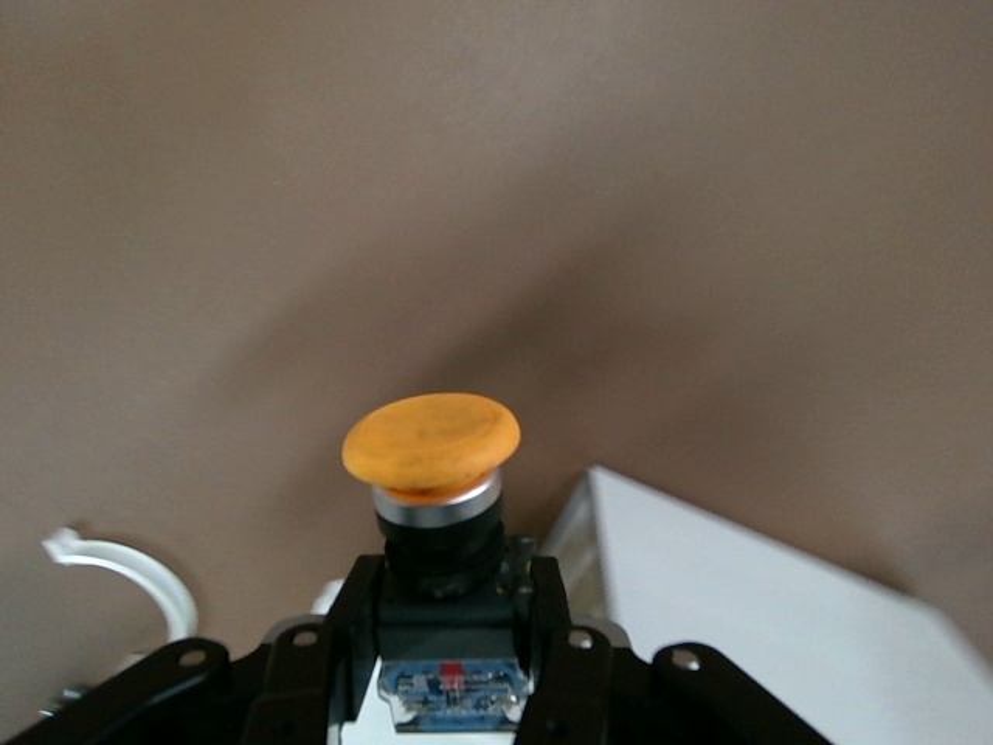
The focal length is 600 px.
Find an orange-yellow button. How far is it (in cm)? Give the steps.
Pixel: (429, 443)
Edges: (344, 466), (515, 421)
Span in the image = √((515 − 344)² + (466 − 421)²) = 177 px
Physical span ≈ 3.9 cm
Depth = focal length × physical span ÷ span in the image = 600 × 3.9 ÷ 177 = 13.2 cm
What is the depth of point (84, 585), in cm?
61.0
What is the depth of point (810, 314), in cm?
45.6
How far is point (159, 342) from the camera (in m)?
0.499
